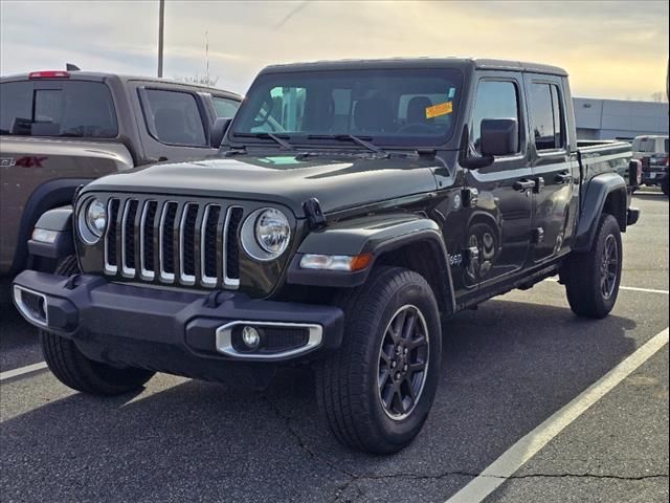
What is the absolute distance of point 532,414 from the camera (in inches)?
171

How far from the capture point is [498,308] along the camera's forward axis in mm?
7117

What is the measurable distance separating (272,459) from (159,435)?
652mm

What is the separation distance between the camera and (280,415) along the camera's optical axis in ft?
14.1

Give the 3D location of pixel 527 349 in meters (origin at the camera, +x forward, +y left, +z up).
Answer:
(5.70, -1.38, -0.70)

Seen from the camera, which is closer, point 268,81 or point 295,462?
point 295,462

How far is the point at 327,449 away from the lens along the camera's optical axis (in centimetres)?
387

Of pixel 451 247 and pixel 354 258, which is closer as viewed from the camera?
pixel 354 258

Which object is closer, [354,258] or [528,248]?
[354,258]

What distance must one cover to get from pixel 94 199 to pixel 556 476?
250 cm

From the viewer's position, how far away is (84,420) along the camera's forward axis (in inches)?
165

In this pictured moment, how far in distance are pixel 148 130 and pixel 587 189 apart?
3.61 meters

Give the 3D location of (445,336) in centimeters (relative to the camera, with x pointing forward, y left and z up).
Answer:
(599, -83, -64)

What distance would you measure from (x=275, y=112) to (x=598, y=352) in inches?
110

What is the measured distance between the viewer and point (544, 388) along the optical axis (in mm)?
4793

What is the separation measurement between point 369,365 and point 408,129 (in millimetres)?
1683

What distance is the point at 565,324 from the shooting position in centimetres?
649

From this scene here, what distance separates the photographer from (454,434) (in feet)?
13.3

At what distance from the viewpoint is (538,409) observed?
4422 millimetres

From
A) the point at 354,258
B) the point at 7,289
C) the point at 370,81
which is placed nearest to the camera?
the point at 354,258

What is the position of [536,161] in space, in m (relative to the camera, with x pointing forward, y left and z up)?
(5.40, -1.37, 0.61)

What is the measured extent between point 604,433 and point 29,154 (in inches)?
161

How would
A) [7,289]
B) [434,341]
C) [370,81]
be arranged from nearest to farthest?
[434,341]
[370,81]
[7,289]
